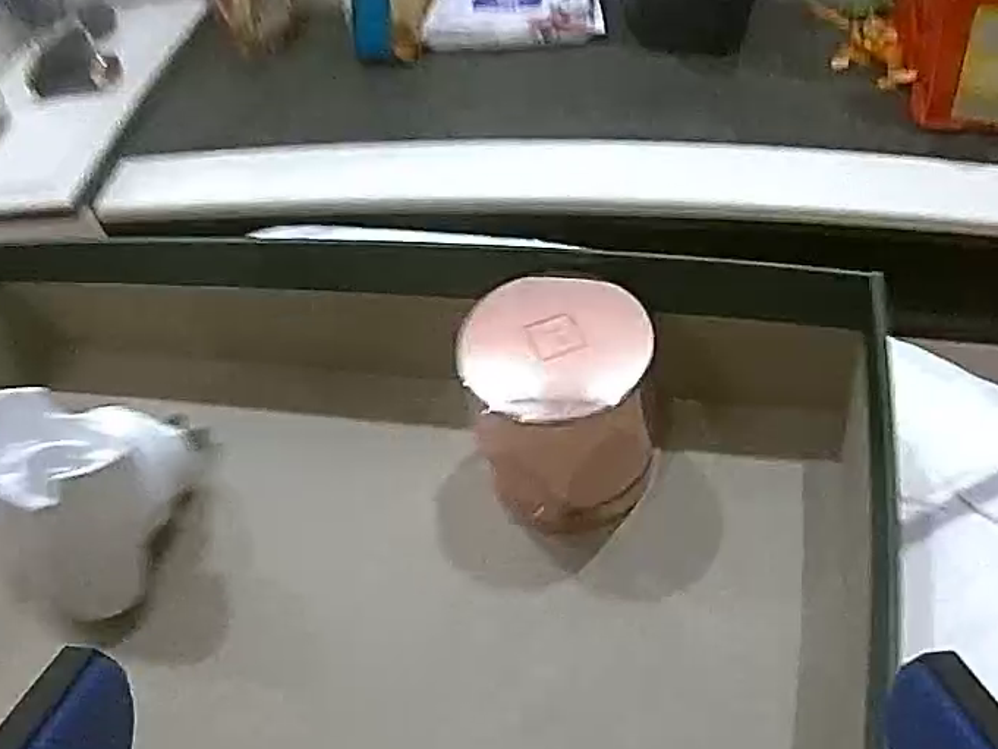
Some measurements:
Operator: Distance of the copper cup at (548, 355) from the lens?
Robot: About 8.0in from the camera.
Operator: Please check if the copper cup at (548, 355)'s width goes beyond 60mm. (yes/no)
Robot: no
